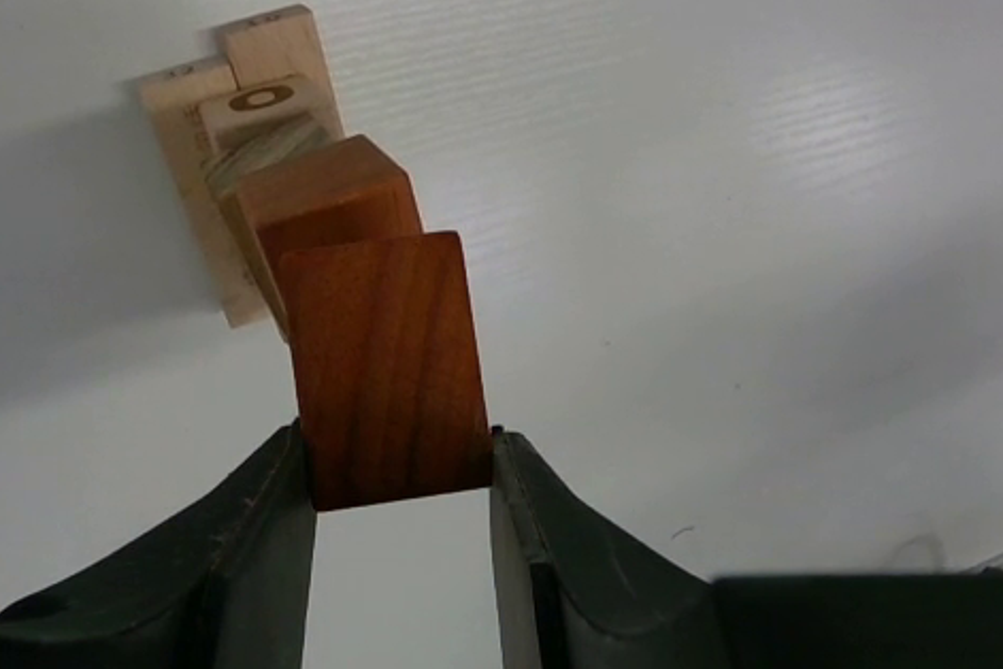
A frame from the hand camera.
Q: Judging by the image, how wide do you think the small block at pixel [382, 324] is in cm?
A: Approx. 3.1 centimeters.
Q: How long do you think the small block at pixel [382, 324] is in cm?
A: Approx. 4.3 centimeters.
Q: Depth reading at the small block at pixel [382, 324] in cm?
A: Approx. 14.0 centimeters.
